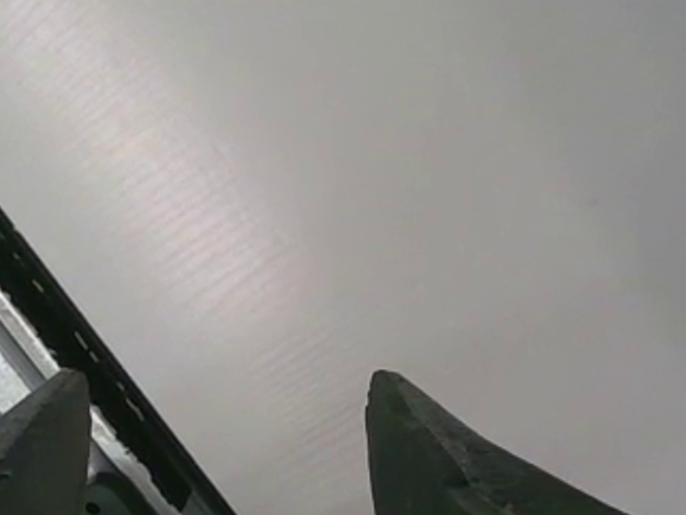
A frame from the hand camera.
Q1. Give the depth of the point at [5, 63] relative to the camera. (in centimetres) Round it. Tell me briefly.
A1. The point at [5, 63] is at a depth of 30 centimetres.

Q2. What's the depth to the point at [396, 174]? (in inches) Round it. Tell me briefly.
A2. From the lens, the point at [396, 174] is about 12 inches away.

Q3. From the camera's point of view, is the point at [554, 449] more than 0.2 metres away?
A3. yes

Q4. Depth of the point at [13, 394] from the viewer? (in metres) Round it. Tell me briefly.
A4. Measured from the camera, the point at [13, 394] is 0.34 metres away.

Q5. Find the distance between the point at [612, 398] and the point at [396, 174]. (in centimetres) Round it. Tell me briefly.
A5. The distance from the point at [612, 398] to the point at [396, 174] is 11 centimetres.

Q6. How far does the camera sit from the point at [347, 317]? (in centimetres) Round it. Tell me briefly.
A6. In this image, the depth of the point at [347, 317] is roughly 31 centimetres.

